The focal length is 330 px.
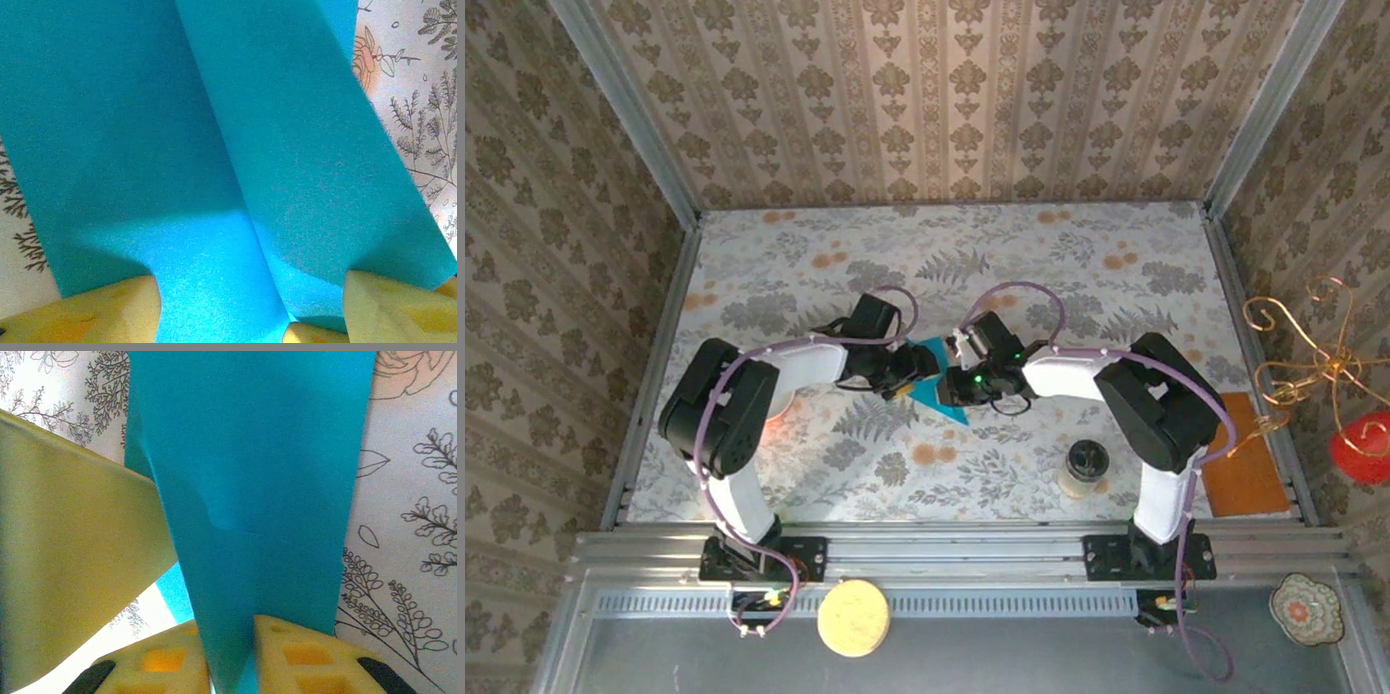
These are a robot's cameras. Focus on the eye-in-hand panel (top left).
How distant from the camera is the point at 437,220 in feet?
0.663

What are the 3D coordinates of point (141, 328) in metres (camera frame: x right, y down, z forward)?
(-0.021, 0.039, 0.082)

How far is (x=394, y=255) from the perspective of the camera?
3.31 inches

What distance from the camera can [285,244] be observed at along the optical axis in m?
0.097

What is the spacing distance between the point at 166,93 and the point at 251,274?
0.212 ft

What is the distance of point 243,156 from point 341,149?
0.025m

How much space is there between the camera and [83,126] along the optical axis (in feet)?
0.231

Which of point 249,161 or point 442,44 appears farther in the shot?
point 442,44

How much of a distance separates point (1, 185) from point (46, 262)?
0.066 ft

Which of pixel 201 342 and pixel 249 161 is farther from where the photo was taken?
pixel 201 342

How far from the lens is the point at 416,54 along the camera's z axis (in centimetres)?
13.0

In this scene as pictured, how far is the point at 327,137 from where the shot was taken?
0.254ft

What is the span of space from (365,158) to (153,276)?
0.063 m

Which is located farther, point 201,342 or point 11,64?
point 201,342

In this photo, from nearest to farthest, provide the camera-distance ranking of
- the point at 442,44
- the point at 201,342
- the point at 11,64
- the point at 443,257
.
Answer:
1. the point at 11,64
2. the point at 443,257
3. the point at 201,342
4. the point at 442,44

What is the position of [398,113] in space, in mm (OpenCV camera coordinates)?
(71, -24, 136)

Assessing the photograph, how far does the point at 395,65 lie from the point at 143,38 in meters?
0.100

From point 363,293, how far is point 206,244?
0.043m

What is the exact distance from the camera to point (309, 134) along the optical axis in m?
0.078

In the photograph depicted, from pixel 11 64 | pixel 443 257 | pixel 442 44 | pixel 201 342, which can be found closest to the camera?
pixel 11 64

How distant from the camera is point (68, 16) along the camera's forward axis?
0.206ft

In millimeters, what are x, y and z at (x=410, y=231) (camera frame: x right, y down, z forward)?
(46, 15, 81)

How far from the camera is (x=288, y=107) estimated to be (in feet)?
0.251
